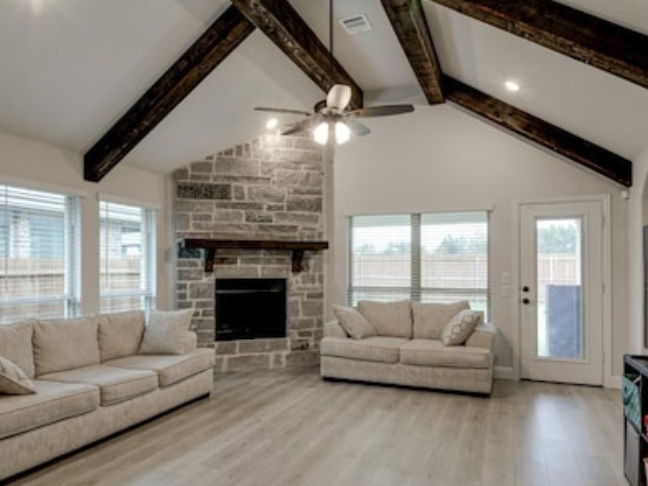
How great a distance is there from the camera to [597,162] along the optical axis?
5.44 meters

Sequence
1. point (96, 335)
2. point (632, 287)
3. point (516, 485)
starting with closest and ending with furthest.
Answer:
1. point (516, 485)
2. point (96, 335)
3. point (632, 287)

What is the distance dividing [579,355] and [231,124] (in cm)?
461

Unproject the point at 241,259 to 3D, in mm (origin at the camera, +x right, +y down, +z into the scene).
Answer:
(-1046, 208, 6336)

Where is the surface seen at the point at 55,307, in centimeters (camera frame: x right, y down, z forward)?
(-259, 62, 472)

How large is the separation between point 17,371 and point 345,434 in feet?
7.94

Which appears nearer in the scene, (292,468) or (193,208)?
(292,468)

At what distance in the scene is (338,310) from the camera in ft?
19.9

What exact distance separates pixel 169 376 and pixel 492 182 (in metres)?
4.22

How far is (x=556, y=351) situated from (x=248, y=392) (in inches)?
136

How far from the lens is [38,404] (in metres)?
3.07

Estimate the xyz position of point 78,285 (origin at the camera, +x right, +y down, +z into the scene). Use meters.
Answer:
(-2.47, 0.43, 4.93)

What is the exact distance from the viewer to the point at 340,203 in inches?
266

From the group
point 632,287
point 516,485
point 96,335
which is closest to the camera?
point 516,485

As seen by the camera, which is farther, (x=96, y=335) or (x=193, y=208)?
(x=193, y=208)

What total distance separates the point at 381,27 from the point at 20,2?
9.11ft

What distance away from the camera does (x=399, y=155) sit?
6543mm

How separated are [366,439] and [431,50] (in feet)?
10.7

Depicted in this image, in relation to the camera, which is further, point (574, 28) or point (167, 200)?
point (167, 200)

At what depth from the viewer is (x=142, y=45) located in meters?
3.89

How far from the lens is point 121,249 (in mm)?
5601

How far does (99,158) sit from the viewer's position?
4899 millimetres

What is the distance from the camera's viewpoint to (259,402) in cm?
483
